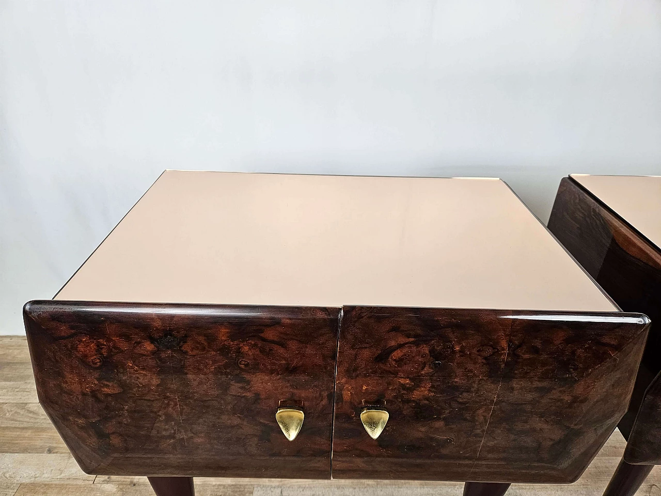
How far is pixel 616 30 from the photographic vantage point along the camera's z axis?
714 mm

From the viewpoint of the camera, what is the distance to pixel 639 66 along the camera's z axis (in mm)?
738

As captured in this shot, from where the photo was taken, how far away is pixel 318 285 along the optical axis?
45cm

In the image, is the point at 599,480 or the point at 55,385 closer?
the point at 55,385

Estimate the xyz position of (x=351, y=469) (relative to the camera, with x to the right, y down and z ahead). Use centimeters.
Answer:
(2, 22, 49)

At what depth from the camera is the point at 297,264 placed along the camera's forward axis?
0.48 m

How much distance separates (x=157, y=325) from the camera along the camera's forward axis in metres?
0.40

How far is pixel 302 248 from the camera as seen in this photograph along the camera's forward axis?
52cm

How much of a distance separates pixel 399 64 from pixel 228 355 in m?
0.53

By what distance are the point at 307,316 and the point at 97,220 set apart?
63cm

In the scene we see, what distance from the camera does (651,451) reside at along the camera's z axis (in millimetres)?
502

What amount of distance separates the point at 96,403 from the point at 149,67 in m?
0.53

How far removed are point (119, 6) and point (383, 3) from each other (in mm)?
385

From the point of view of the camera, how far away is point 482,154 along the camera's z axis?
809mm

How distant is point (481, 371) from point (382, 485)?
0.45 meters

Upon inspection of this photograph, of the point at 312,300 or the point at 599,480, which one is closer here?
the point at 312,300

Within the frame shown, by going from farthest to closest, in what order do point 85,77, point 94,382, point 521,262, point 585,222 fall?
point 85,77, point 585,222, point 521,262, point 94,382

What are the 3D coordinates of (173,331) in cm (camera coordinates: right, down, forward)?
(-13, 7, 41)

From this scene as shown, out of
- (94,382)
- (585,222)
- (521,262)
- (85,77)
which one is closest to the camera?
(94,382)

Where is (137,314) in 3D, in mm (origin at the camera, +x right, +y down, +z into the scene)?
(-159, 54, 401)

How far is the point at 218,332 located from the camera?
407mm

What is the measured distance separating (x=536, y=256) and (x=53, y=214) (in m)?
0.81

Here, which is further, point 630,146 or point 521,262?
point 630,146
